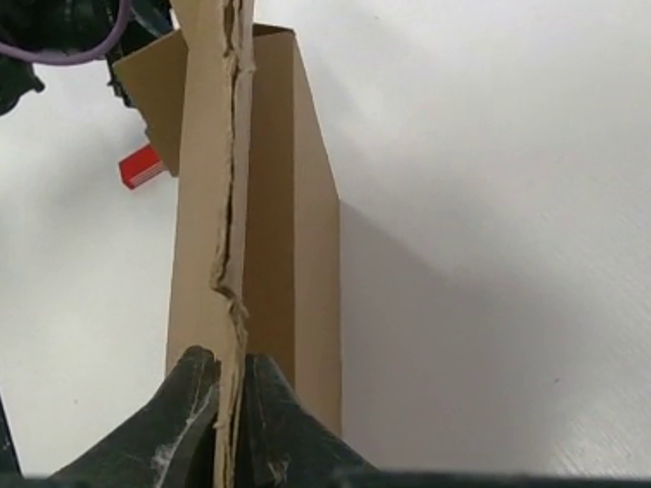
- Between pixel (28,444) and pixel (615,281), which is nearer the lens?
- Pixel (615,281).
- So how far away from us is pixel (506,119) in this picture?
- 52.1 centimeters.
- Distance from pixel (487,119) to pixel (553,181)?
- 7.3 centimeters.
- Estimate the distance from the camera to pixel (553,181).
- 48.5 centimeters.
- Pixel (28,444) is how far from pixel (415,394)?
- 33.2 centimeters.
- How far away from the viewer does pixel (487,119) sit?
- 52.6 centimeters.
- dist pixel (615,281) to pixel (506,119)?
- 14.7 centimeters.
